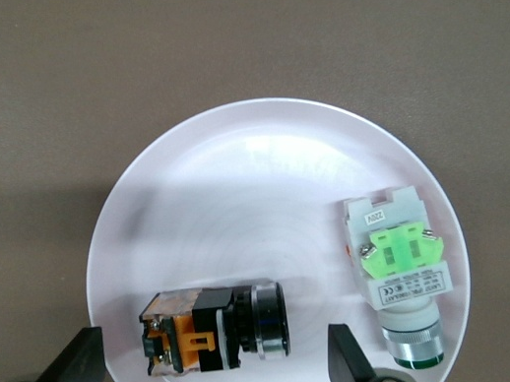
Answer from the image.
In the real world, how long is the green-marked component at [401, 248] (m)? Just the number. 0.035
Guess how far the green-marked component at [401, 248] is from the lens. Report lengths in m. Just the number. 0.168
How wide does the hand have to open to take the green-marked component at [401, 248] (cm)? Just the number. 1.9
